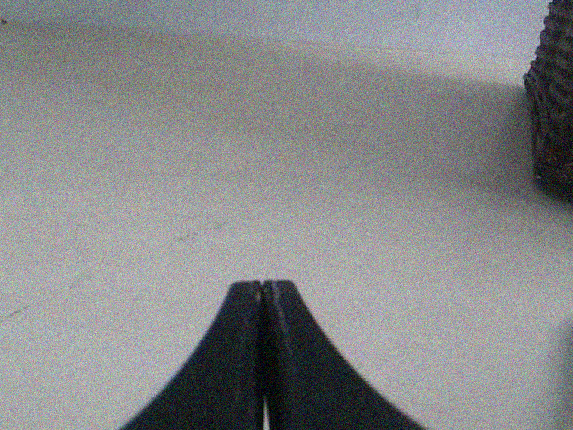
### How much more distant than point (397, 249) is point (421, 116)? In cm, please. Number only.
15.8

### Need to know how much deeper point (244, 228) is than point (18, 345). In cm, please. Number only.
9.2

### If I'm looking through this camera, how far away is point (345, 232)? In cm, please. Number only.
39.0

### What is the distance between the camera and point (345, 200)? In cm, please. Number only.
42.0

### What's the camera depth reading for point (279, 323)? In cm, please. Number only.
9.8

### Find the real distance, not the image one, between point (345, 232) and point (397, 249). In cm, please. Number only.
3.6

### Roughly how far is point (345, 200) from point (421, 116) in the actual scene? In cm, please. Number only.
17.2

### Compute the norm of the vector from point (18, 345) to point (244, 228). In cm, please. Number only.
15.4

